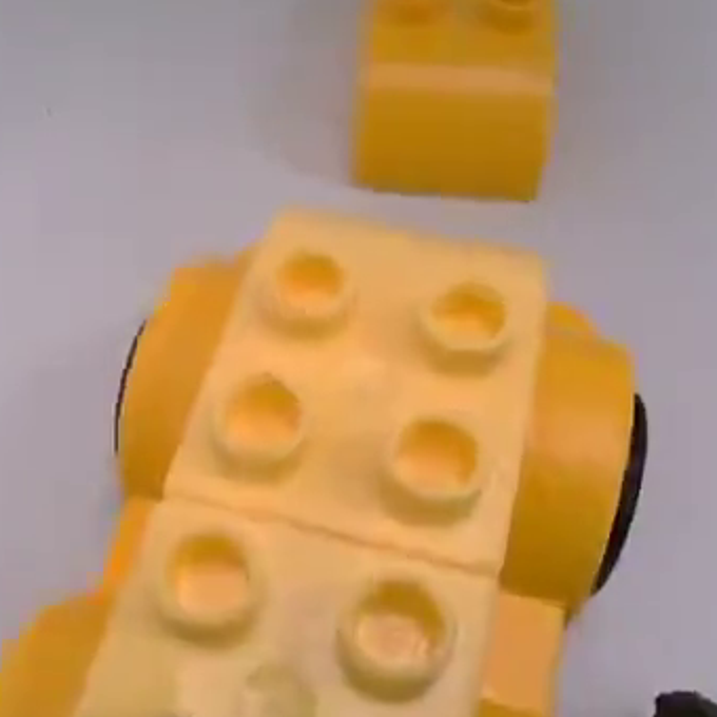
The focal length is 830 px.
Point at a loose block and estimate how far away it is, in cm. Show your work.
Pixel: (454, 131)
Opposite edges: (363, 55), (555, 67)
Apparent span = √((555 − 363)² + (67 − 55)²) = 192 px
Actual span ≈ 3.1 cm
Depth = focal length × actual span / apparent span = 830 × 3.1 / 192 = 13.4 cm
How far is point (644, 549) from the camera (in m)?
0.11
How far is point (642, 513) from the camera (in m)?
0.12
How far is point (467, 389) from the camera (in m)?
0.08
